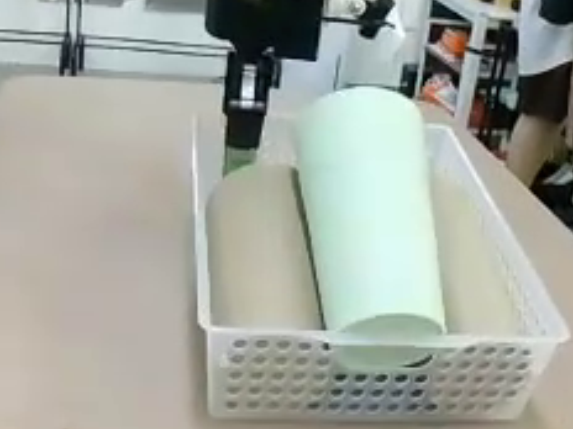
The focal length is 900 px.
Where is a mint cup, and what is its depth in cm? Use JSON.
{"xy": [369, 213], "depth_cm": 50.8}
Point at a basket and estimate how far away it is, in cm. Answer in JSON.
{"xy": [374, 368], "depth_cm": 49.3}
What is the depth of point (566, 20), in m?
2.212
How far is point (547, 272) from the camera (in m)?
0.748
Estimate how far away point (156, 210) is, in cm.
76.8
